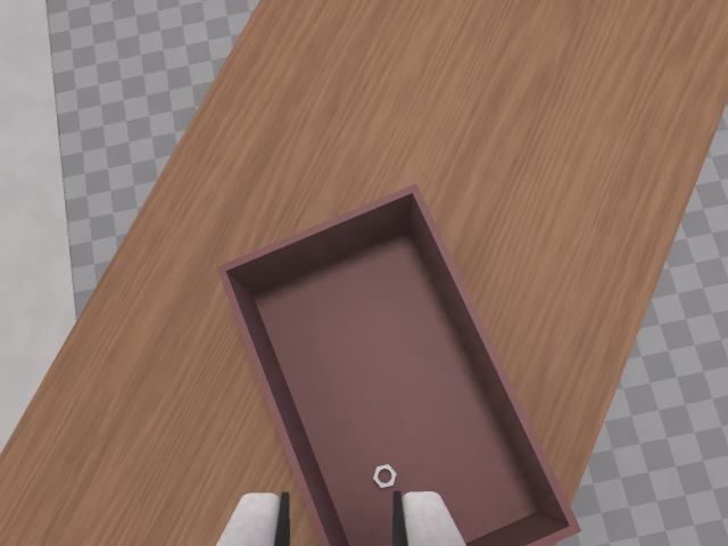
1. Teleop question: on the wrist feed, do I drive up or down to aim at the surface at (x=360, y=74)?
up
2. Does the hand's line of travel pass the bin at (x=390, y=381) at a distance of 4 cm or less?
No
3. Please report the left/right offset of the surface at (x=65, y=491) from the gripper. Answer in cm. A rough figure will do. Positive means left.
14
